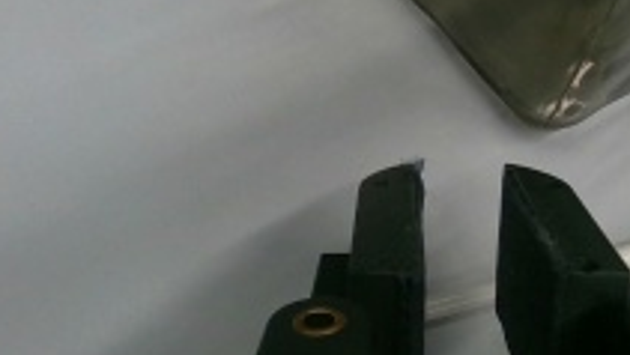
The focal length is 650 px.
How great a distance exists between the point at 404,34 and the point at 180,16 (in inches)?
2.00

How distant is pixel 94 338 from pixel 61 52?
0.06 m

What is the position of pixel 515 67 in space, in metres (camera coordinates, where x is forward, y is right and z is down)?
(0.129, 0.041, -0.023)

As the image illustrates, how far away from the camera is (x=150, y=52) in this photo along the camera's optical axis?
147mm

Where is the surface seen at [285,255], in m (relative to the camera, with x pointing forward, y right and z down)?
(0.125, -0.005, 0.015)

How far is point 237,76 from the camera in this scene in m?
0.14

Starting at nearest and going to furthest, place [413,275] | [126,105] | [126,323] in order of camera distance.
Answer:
[413,275] < [126,323] < [126,105]

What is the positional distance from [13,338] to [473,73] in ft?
0.34

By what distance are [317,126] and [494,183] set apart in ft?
0.13

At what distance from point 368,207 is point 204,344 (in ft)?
0.16

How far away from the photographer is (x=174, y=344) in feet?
0.39

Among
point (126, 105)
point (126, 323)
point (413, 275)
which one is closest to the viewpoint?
point (413, 275)

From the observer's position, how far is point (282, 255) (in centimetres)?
12.5

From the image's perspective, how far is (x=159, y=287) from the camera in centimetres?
12.3

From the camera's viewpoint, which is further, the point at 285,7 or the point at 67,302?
the point at 285,7

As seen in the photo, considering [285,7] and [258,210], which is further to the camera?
[285,7]

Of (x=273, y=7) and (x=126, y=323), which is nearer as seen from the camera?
(x=126, y=323)

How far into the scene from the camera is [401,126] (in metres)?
0.14

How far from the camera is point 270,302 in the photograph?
121 millimetres

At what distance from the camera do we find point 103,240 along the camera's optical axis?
12.7cm

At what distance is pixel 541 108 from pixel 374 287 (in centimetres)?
7.5

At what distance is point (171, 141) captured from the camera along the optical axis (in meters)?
0.14

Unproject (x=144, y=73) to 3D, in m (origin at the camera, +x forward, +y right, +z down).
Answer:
(0.144, -0.036, -0.022)
